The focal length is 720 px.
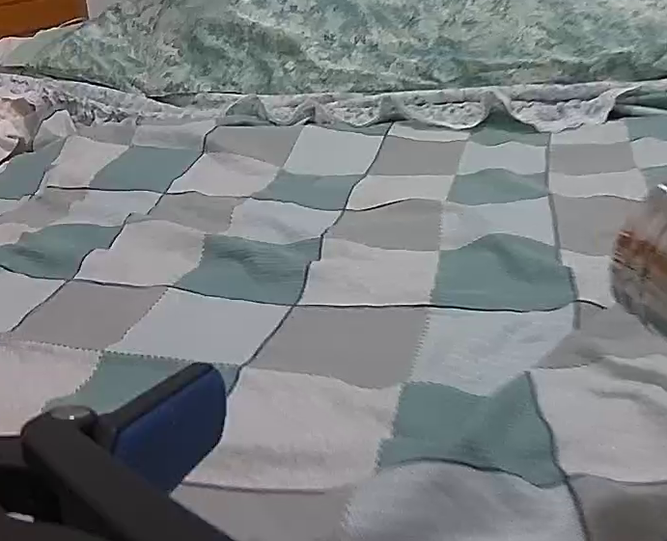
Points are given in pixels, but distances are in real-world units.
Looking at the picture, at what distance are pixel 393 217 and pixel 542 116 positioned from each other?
1.214 ft

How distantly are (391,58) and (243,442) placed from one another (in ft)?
2.780

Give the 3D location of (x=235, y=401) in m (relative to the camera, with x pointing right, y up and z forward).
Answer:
(-0.058, -0.076, 0.414)

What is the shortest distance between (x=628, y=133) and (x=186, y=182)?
0.542 metres

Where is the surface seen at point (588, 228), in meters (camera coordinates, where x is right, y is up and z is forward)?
(0.216, 0.034, 0.588)

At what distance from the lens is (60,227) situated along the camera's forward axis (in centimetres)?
69.0

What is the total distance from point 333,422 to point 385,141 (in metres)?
0.555

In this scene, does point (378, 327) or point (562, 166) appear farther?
point (562, 166)

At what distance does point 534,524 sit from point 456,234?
13.78 inches

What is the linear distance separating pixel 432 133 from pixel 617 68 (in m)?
0.312

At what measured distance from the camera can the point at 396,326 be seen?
48.9cm

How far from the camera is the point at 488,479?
30.8 centimetres

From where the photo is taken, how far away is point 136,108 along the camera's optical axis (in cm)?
106.3

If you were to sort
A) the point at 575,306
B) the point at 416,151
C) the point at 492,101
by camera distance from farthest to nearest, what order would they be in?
the point at 492,101 > the point at 416,151 > the point at 575,306

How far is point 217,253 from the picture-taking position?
618mm

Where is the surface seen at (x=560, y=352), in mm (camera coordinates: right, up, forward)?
(134, -51, 417)

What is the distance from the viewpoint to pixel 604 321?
1.447 ft

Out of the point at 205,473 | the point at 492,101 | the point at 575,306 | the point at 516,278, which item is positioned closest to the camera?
the point at 205,473

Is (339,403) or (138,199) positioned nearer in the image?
(339,403)

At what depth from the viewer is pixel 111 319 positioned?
52.0cm

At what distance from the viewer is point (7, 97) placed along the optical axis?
1.013 m

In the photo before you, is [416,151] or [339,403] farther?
[416,151]

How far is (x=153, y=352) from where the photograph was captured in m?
0.475
